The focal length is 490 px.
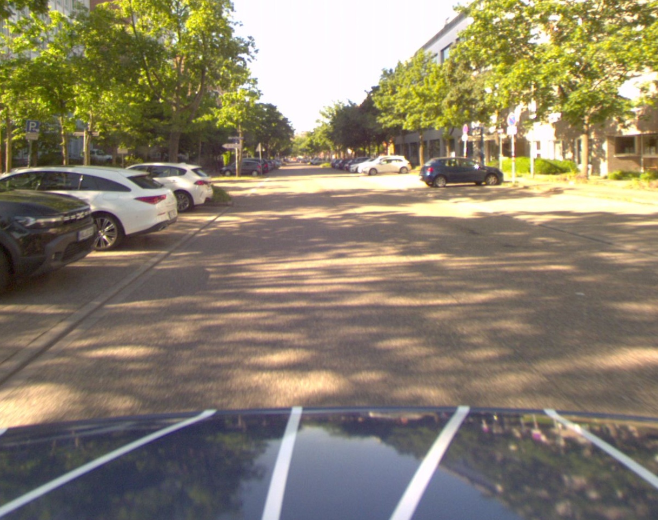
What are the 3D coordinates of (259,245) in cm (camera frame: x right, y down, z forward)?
(-138, -31, 961)

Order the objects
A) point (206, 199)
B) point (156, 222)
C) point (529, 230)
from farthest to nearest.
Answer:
point (206, 199)
point (529, 230)
point (156, 222)

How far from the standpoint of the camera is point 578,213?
533 inches

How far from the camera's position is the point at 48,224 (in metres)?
5.41

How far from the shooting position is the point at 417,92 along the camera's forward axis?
36.0 meters

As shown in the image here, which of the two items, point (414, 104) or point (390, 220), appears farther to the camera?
point (414, 104)

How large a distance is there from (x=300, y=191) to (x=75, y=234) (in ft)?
57.8

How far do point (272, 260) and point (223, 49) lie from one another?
10697 millimetres

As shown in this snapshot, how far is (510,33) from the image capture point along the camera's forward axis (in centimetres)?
2235

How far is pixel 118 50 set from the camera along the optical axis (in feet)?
52.8

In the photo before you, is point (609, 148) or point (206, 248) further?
point (609, 148)

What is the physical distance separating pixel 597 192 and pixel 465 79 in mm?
16073

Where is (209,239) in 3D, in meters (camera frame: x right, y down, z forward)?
(-2.57, -0.45, 10.45)

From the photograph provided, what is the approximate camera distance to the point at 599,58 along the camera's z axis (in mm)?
17121

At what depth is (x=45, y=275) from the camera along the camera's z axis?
5.41 metres

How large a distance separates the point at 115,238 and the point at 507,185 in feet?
63.2

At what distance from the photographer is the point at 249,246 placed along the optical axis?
31.2ft

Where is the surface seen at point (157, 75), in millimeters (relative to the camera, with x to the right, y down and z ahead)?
(-6882, -7277, 18259)

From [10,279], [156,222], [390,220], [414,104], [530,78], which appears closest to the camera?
[10,279]

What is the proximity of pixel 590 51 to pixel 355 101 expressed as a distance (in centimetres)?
5580

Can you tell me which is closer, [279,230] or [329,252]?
[329,252]

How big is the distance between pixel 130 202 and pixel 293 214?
269 inches

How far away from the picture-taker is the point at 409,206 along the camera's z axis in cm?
1632
